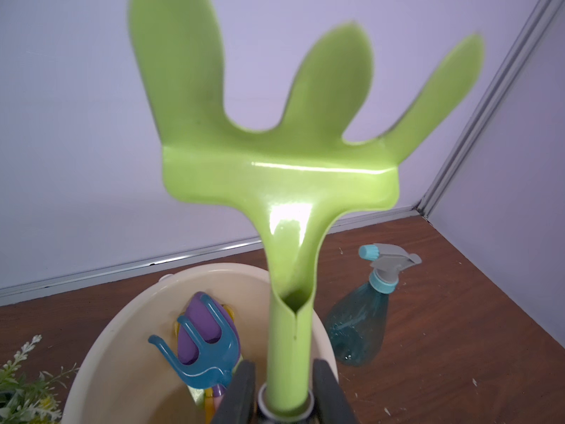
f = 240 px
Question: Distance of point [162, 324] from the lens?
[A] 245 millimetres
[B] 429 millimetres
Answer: A

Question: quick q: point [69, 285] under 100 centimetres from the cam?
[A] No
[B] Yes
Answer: B

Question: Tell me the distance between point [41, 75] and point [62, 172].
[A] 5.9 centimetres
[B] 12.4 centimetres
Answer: B

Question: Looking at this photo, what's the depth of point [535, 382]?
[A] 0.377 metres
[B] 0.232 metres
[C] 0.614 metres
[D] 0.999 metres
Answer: A

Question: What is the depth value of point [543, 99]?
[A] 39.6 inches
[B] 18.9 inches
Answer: B

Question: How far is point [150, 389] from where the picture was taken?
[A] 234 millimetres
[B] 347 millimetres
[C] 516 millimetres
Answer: A

